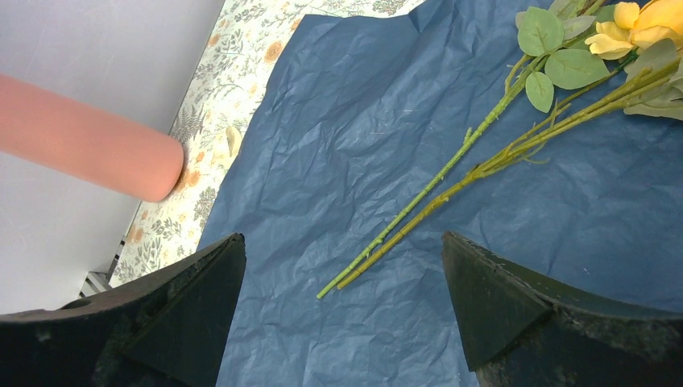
Suppose a check flags an error unless the yellow rose at (646, 24) sits left of the gripper from the camera's view. Would the check pass? no
If you had to nudge the yellow rose at (646, 24) out of the gripper's reach, which direction, right or left, in the camera frame would you nudge it? right
